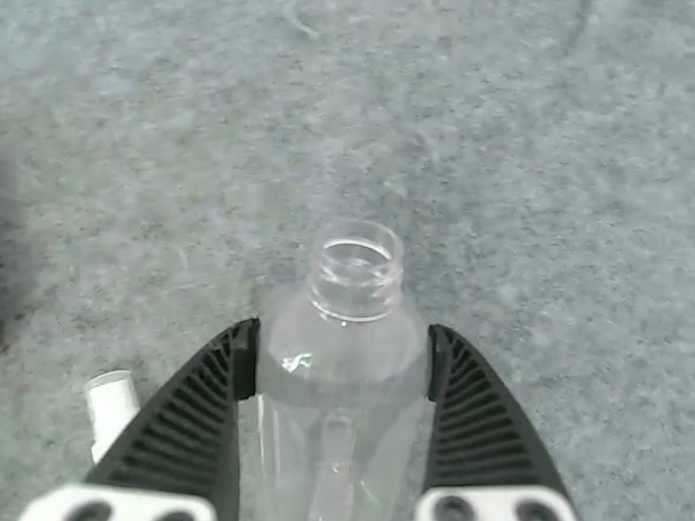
Can you tell how far the surface at (456, 201) is from the camera, in mm? Answer: 251 millimeters
checking depth order, the surface at (275, 215) or the surface at (230, 393) nearer the camera? Answer: the surface at (230, 393)
Please tell me the depth of the surface at (365, 136) as seen from the camera. Give it in mm. Answer: 264 millimeters
Under 300 millimeters from the camera, the surface at (55, 249)? Return a boolean. Answer: true
Estimate the real-world distance between the surface at (431, 91) and the surface at (456, 201). Give it in mm. Answer: 68 millimeters
Is the camera closer to the surface at (655, 295) than to the surface at (431, 91)? Return a boolean. Answer: true
